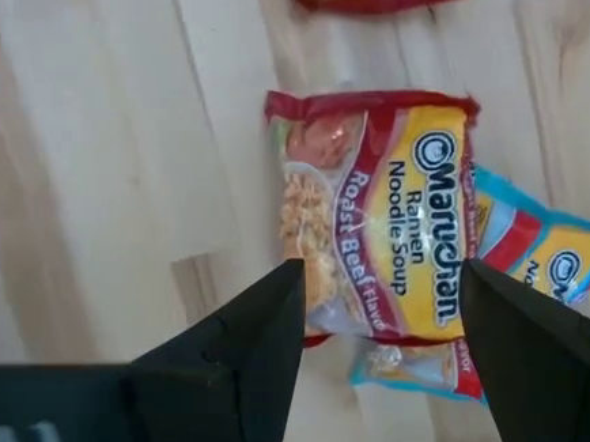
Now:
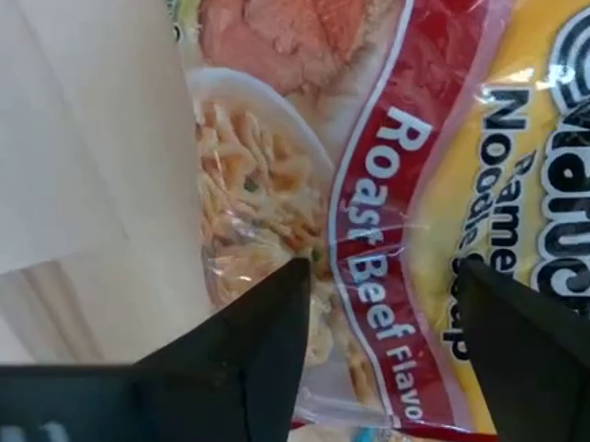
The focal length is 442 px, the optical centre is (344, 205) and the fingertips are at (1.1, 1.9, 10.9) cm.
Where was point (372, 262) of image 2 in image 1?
[351, 243]
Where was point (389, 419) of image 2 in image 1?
[367, 329]
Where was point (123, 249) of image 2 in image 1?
[238, 250]
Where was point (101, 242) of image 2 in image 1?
[228, 246]
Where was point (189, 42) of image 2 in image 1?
[283, 152]
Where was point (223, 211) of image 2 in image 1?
[292, 218]
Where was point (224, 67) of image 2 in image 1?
[297, 160]
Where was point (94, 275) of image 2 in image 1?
[222, 263]
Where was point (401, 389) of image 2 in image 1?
[370, 311]
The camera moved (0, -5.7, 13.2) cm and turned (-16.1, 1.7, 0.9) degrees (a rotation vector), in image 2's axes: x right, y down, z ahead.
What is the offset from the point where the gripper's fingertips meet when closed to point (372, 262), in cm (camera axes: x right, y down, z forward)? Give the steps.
Match in image 1: (351, 243)
Lens distortion: small
Corrected for the turn = (351, 243) rotated by (16.1, -1.7, -0.9) degrees = (337, 118)
Disparity in y = 118 - 262 = -144 px
Pixels from centre = 118 - 205 = -87 px
Depth = (focal length * move down - pixels from centre * move ahead) / disparity = (442 * (-5.7) - (-87) * 13.2) / (-144) = (-2519.4 - (-1148.4)) / (-144) = -1371 / (-144) = 9.5 cm
Right of the camera = (x - centre x) * depth / focal length = (372 - 344) * 9.5 / 442 = 0.6 cm
Down from the camera = (y - centre y) * depth / focal length = (262 - 205) * 9.5 / 442 = 1.2 cm
From the fingertips = (right, down, depth) - fingertips = (0.6, 1.2, 9.5) - (1.1, 1.9, 10.9) = (-0.5, -0.7, -1.4) cm
Is that point where the fingertips would close? maybe
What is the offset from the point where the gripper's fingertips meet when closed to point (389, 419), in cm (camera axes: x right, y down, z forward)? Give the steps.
Match in image 1: (367, 329)
Lens distortion: small
Corrected for the turn = (367, 329) rotated by (16.1, -1.7, -0.9) degrees = (354, 201)
Disparity in y = 201 - 419 = -218 px
Pixels from centre = 201 - 205 = -4 px
Depth = (focal length * move down - pixels from centre * move ahead) / disparity = (442 * (-5.7) - (-4) * 13.2) / (-218) = (-2519.4 - (-52.8)) / (-218) = -2466.6 / (-218) = 11.3 cm
Right of the camera = (x - centre x) * depth / focal length = (389 - 344) * 11.3 / 442 = 1.2 cm
Down from the camera = (y - centre y) * depth / focal length = (419 - 205) * 11.3 / 442 = 5.5 cm
From the fingertips = (right, down, depth) - fingertips = (1.2, 5.5, 11.3) - (1.1, 1.9, 10.9) = (0.1, 3.6, 0.4) cm
Is that point where the fingertips would close? no
